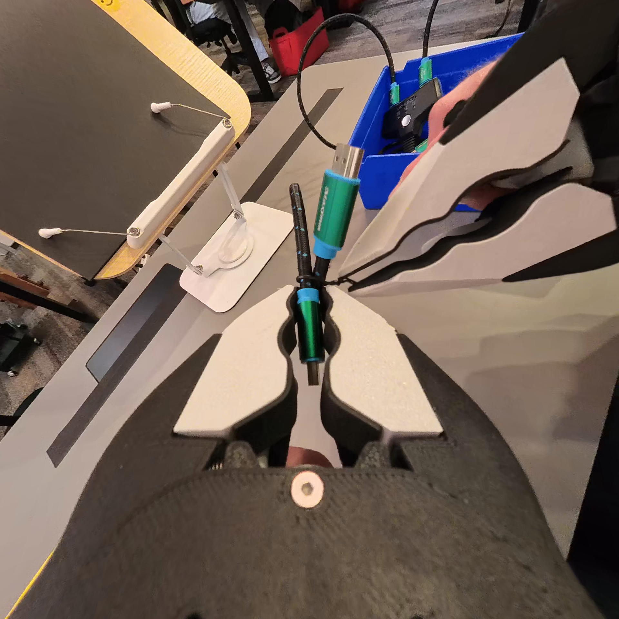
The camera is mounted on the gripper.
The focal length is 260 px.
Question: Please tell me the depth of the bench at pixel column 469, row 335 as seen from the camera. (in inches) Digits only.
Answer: 11.7

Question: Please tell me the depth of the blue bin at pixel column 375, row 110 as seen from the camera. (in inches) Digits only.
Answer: 16.0

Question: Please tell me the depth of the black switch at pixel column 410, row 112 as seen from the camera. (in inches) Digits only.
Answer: 15.2

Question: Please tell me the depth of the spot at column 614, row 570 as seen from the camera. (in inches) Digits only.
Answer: 8.8

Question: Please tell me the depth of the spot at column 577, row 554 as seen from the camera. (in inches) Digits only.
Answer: 9.0

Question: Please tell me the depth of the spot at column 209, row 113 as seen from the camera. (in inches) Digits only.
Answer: 14.0

